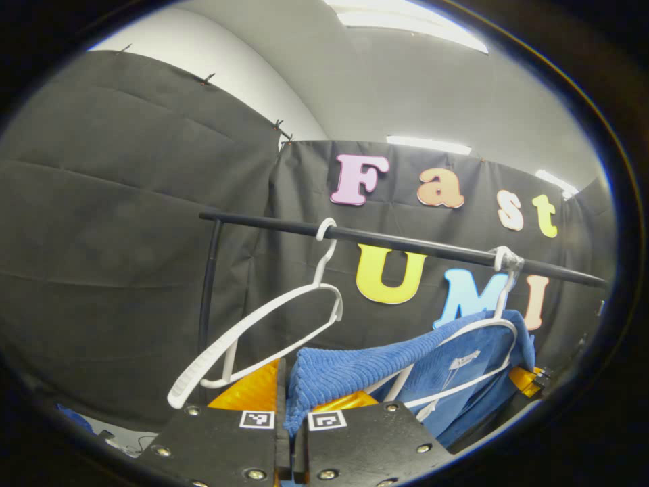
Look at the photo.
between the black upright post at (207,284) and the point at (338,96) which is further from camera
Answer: point at (338,96)
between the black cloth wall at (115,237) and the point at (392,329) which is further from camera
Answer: point at (392,329)
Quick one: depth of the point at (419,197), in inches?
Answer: 37.9
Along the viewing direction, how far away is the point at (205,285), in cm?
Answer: 37.7
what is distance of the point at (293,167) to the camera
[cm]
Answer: 116.5
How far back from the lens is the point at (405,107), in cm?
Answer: 197.0
